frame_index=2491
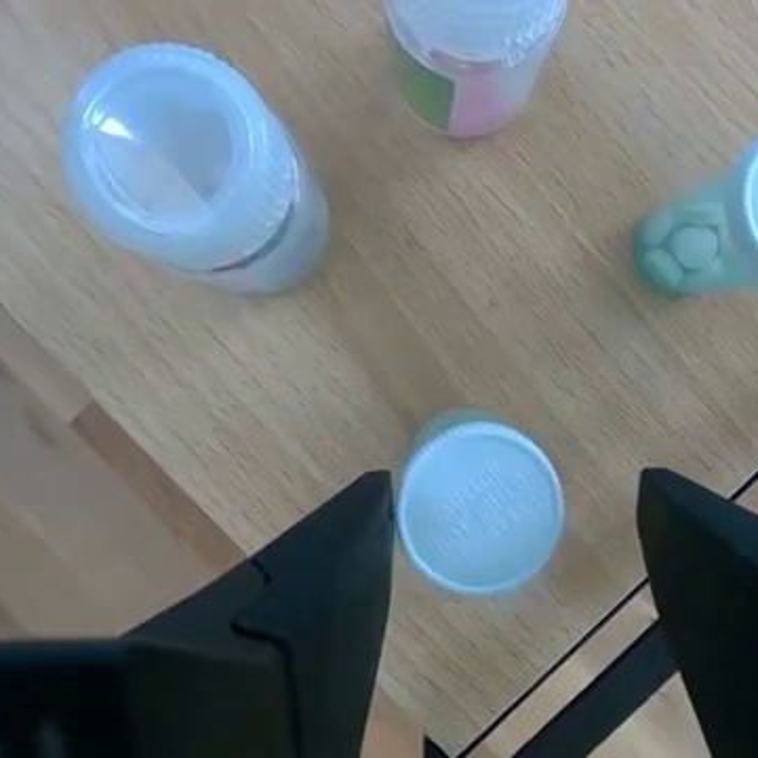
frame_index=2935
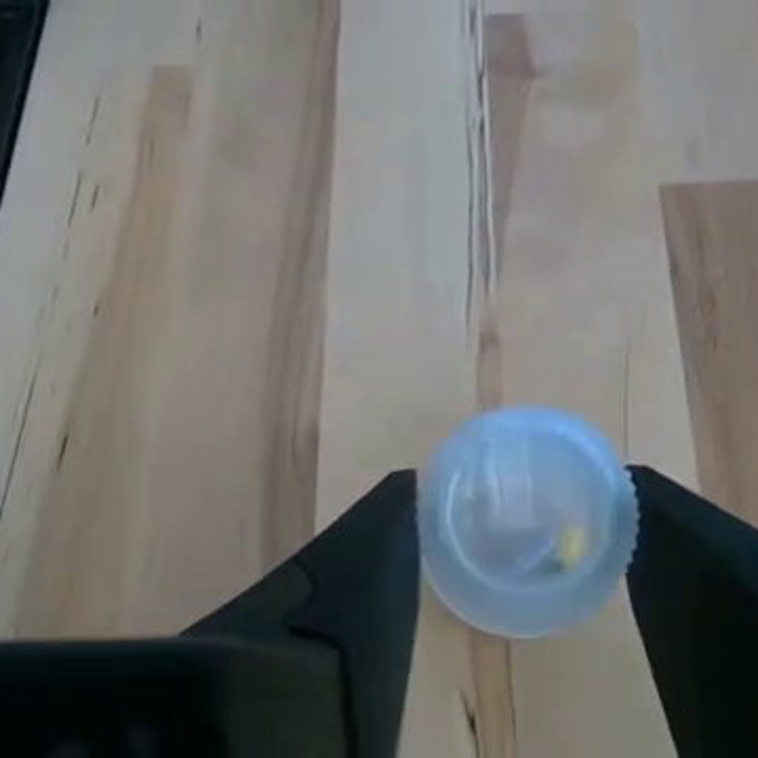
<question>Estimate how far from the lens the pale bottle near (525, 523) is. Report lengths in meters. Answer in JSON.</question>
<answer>{"result_m": 0.094}</answer>
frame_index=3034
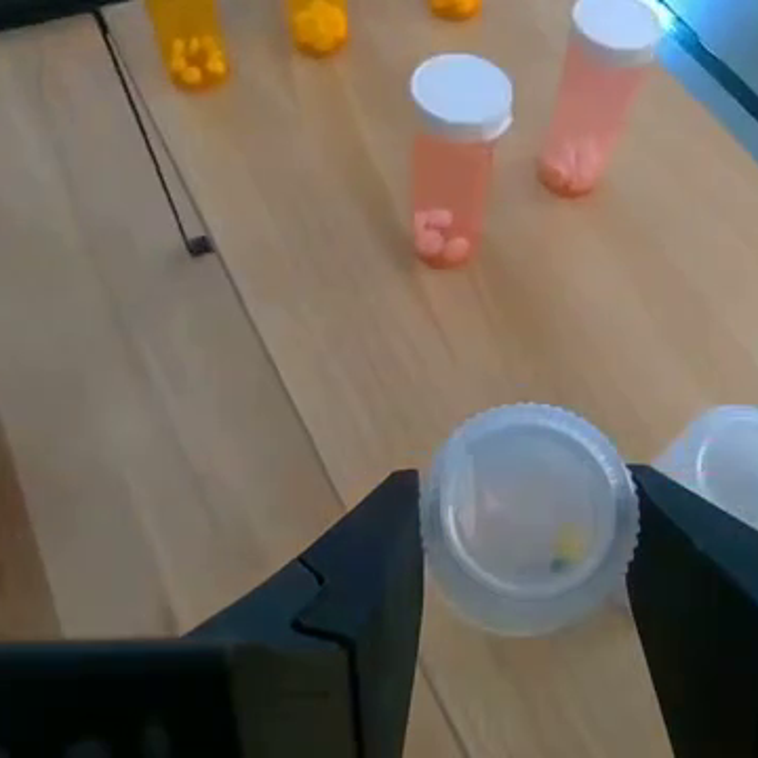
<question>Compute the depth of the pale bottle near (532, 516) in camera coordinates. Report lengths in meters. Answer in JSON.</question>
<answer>{"result_m": 0.098}</answer>
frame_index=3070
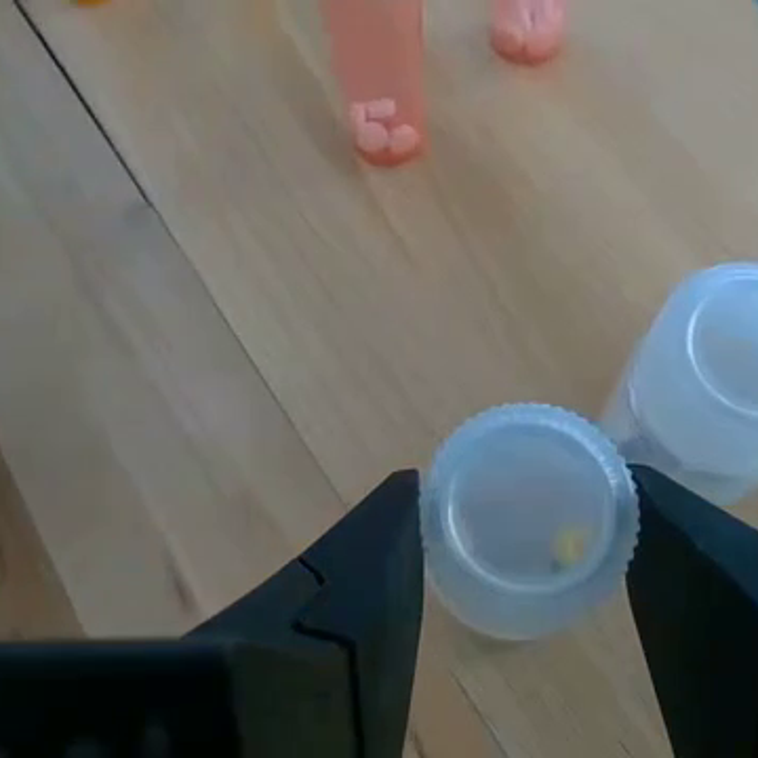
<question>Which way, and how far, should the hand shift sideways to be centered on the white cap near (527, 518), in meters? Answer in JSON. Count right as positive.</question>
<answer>{"right_m": -0.001}</answer>
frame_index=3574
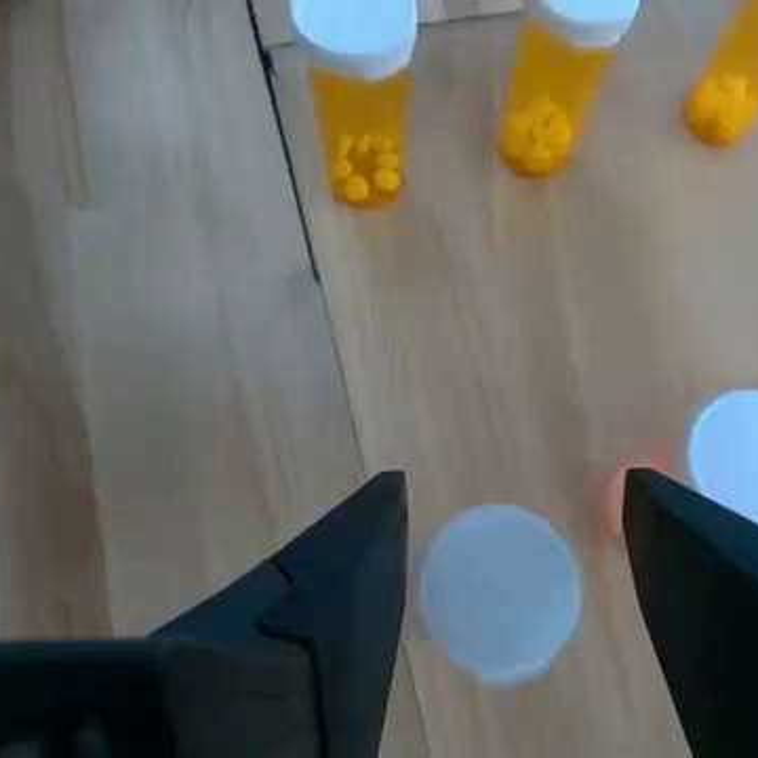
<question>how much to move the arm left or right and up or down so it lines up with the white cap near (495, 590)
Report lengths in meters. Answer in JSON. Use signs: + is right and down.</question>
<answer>{"right_m": -0.005, "down_m": 0.011}</answer>
